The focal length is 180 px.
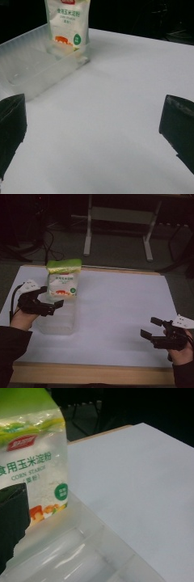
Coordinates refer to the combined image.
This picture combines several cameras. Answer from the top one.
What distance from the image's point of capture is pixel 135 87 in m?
0.358

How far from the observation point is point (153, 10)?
65.58 inches

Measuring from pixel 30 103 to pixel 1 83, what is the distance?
10.5 cm

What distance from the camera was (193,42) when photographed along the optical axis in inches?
69.37

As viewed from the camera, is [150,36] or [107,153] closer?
[107,153]

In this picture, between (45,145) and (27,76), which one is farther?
(27,76)

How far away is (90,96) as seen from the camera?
0.355 metres

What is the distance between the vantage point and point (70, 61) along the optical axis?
405 millimetres

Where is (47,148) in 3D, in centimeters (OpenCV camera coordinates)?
(-7.9, 8.1, 27.1)

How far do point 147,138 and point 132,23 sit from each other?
1.560 metres

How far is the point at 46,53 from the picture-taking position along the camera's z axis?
389 millimetres

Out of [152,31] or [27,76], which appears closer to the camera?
[27,76]

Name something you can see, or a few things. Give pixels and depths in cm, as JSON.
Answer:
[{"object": "tub", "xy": [34, 67], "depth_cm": 45.7}, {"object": "bag", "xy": [66, 24], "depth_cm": 42.1}]

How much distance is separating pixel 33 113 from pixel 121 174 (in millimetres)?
200

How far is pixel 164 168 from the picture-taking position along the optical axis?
0.230 metres

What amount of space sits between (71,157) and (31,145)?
0.239 ft

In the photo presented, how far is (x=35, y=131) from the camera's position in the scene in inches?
11.79

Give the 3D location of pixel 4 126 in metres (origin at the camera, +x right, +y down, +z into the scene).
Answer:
(-0.036, 0.012, 0.065)
